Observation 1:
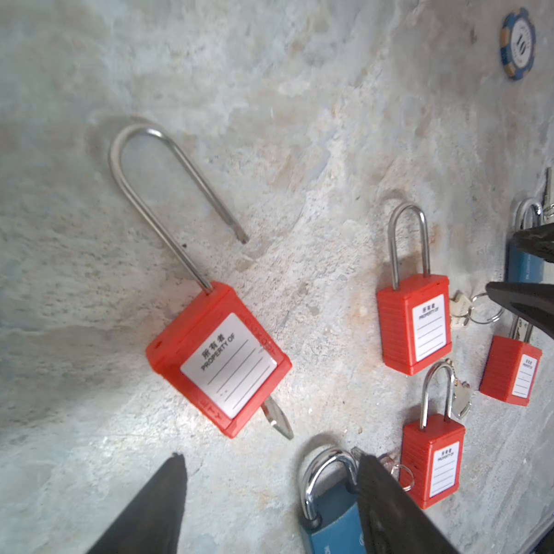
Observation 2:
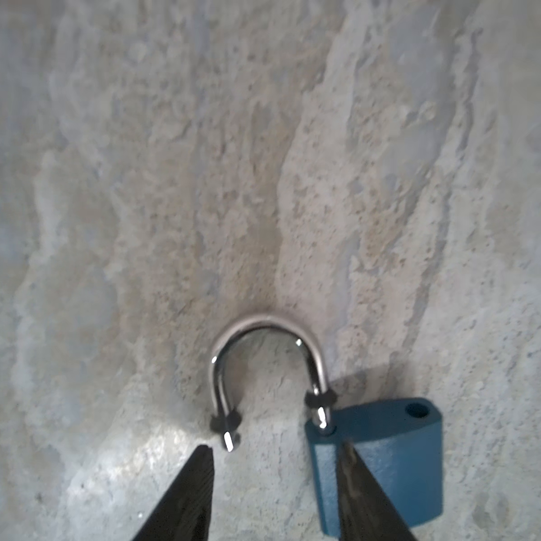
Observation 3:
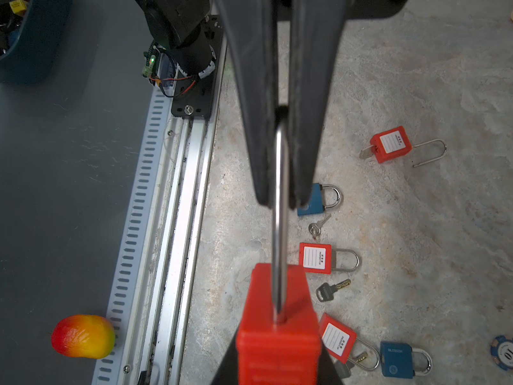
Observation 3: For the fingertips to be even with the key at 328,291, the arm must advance 17 centimetres.
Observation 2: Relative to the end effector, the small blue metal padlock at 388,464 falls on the right.
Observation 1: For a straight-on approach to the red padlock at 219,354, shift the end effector 2 centimetres left and 2 centimetres up.
